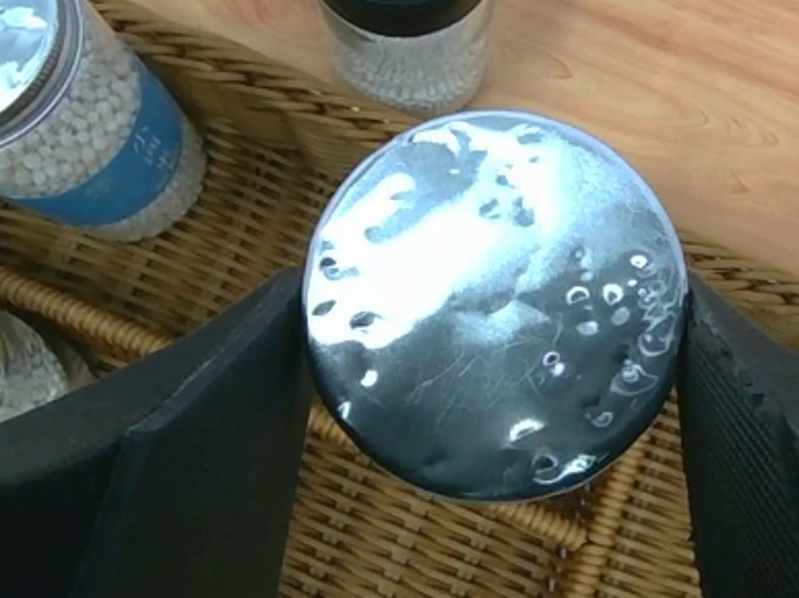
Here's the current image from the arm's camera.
Q: For a two-finger grasp, how wide is the grey-lidded jar at 494,275?
A: About 0.054m
Q: which of the grey-lidded jar at 494,275 and the wicker basket does the camera see from farther away
A: The wicker basket
